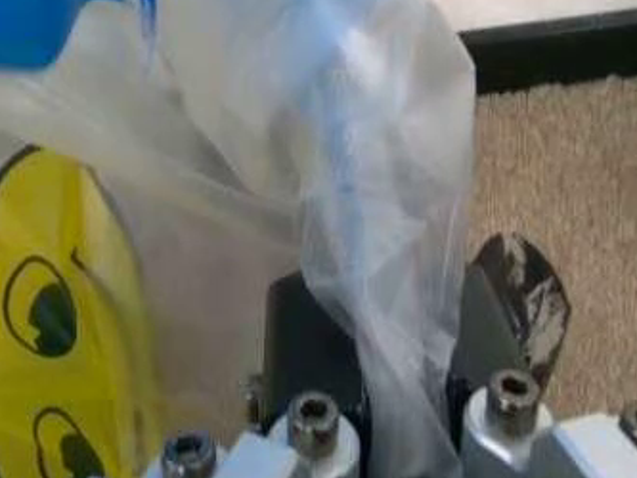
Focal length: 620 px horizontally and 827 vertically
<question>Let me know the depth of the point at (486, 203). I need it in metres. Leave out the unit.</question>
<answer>0.482</answer>
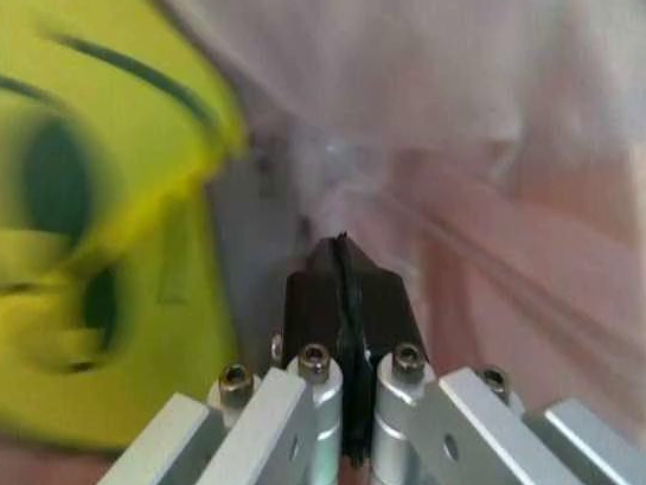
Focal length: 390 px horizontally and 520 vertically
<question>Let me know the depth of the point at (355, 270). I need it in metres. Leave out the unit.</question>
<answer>0.117</answer>
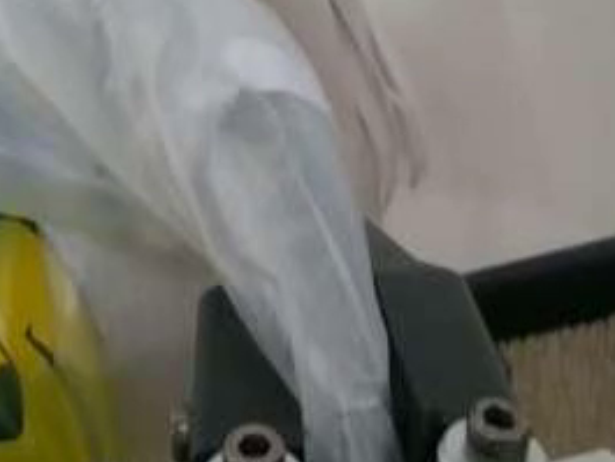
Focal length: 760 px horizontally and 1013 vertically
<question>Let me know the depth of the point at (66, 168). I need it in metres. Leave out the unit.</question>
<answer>0.138</answer>
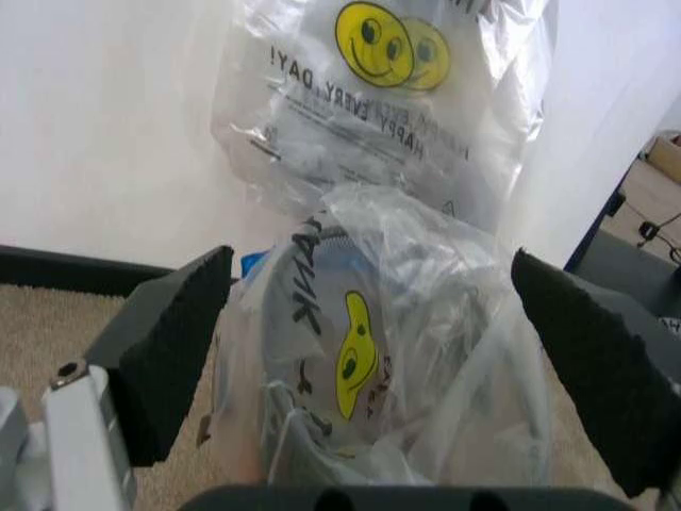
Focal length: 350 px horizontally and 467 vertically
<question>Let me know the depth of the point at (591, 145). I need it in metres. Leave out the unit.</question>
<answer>0.587</answer>
